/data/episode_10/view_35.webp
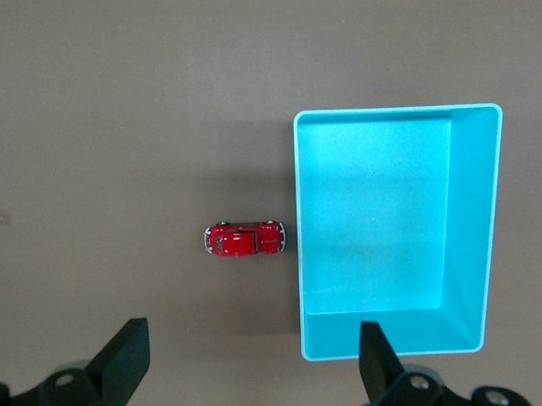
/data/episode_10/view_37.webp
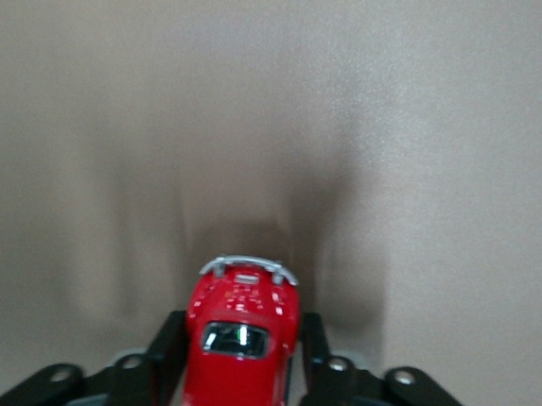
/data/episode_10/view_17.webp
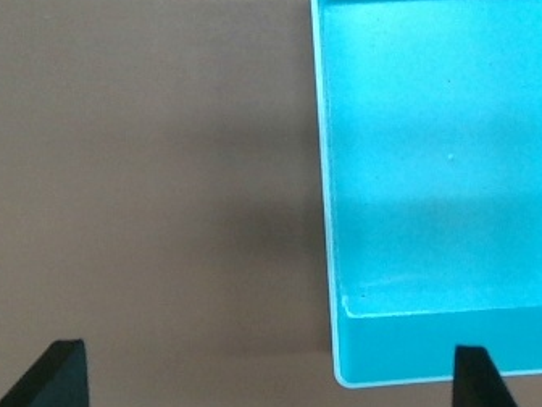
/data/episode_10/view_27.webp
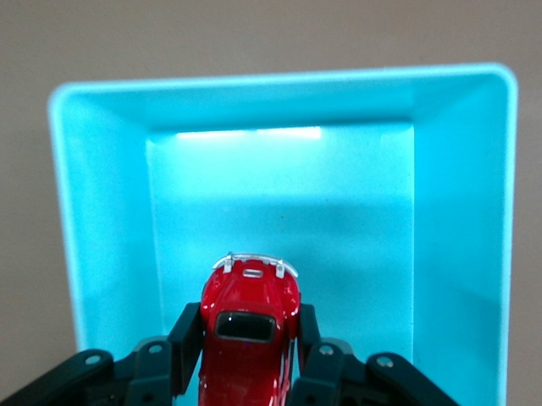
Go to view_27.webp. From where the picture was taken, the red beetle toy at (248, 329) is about 131 millimeters away.
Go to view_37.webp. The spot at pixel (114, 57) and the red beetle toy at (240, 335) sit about 121 millimeters from each other.
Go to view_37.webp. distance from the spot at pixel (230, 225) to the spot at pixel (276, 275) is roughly 30 millimeters
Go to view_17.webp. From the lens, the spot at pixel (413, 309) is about 599 millimeters away.
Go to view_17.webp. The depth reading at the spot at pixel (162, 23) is 538 millimeters.
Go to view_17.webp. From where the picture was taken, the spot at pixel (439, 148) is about 554 millimeters away.
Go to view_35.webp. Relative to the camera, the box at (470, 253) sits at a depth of 474 millimeters.
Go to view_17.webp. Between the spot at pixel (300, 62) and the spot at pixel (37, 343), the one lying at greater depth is the spot at pixel (37, 343).
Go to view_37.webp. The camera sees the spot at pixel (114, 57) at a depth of 149 millimeters.
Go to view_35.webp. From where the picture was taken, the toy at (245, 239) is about 498 millimeters away.
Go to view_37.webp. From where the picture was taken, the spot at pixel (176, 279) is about 161 millimeters away.
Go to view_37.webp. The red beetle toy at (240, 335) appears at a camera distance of 128 millimeters.
